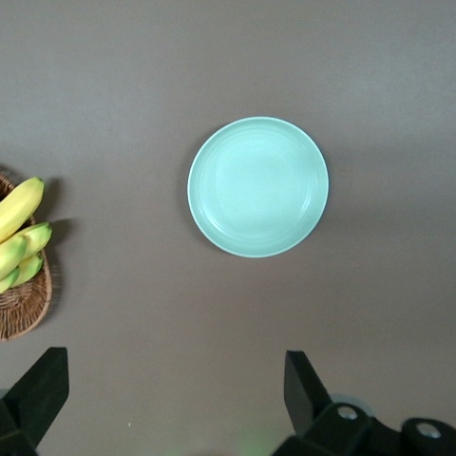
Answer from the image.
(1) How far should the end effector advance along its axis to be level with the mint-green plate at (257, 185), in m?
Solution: Roughly 0.387 m.
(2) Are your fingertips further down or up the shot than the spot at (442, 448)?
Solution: In the shot, the fingertips appear further up.
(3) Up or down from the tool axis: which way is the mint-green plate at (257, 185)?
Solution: Move up.
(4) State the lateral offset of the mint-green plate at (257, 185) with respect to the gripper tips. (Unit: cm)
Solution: I'd say 9.4 cm right.
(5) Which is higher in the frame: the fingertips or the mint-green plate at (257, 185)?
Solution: In the frame, the mint-green plate at (257, 185) appears higher than the fingertips.
